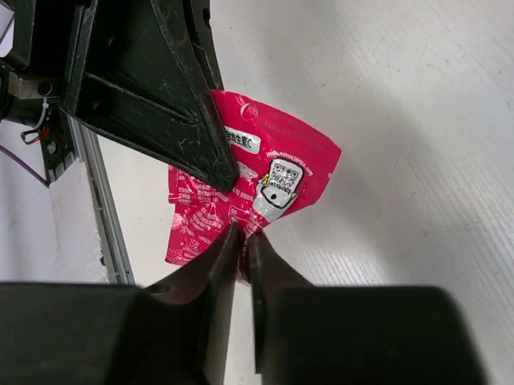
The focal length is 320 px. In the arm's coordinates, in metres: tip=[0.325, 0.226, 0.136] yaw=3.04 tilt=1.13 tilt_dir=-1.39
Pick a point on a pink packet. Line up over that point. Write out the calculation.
Pink packet: pixel (286, 160)
Going straight down, the gripper lands at: (326, 239)
Error right in the picture ≈ 0.026 m (as if seen from straight overhead; perspective puts the point's pixel left of the landing spot)
Error up in the picture ≈ 0.030 m
Picture right, in the arm's axes = (cos(yaw), sin(yaw)) = (cos(3.04), sin(3.04)) = (-0.995, 0.101)
Picture up, in the arm's axes = (-sin(yaw), cos(yaw)) = (-0.101, -0.995)
Move = error right * picture right + error up * picture up = 0.026 * (-0.995, 0.101) + 0.030 * (-0.101, -0.995) = (-0.029, -0.027) m
Goal = tip + move = (0.325, 0.226) + (-0.029, -0.027) = (0.296, 0.199) m
Length of the move = sqrt((-0.029)^2 + (-0.027)^2) = 0.040 m
Lined up before the move (within 0.02 m)? 0.040 >= 0.02, so no
